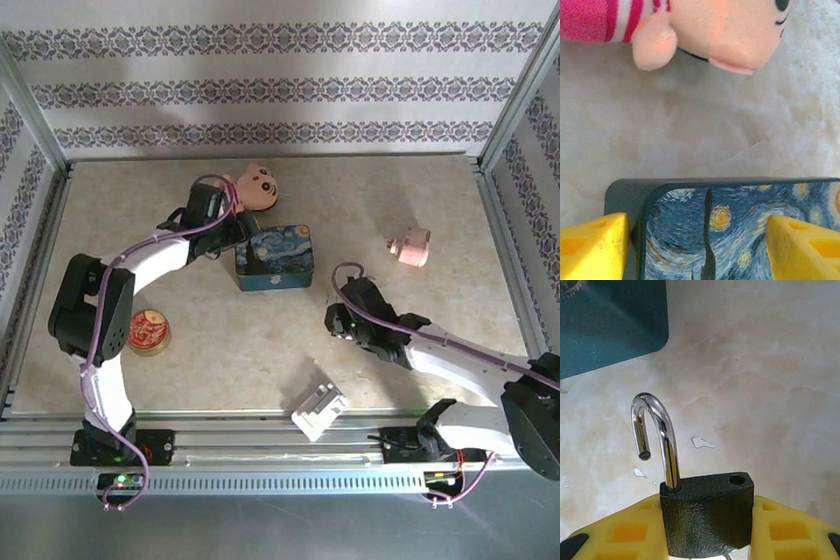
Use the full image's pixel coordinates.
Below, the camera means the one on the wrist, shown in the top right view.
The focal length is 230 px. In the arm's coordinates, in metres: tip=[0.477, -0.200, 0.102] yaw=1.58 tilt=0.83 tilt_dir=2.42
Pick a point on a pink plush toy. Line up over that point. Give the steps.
Pink plush toy: at (718, 29)
Where the gripper would land: (687, 222)
Offset right in the picture ≈ 0.027 m
Offset up in the picture ≈ 0.107 m
Picture right, in the arm's axes = (cos(yaw), sin(yaw)) = (cos(1.58), sin(1.58)) = (-0.009, 1.000)
Picture up, in the arm's axes = (-sin(yaw), cos(yaw)) = (-1.000, -0.009)
Move = offset right × picture right + offset up × picture up = 0.027 × (-0.009, 1.000) + 0.107 × (-1.000, -0.009) = (-0.107, 0.026) m
Goal = tip + move = (0.477, -0.200) + (-0.107, 0.026) = (0.370, -0.174) m
Length of the move = √((-0.107)² + 0.026²) = 0.110 m
Lined up to begin with (within 0.02 m)? 0.110 ≥ 0.02, so no
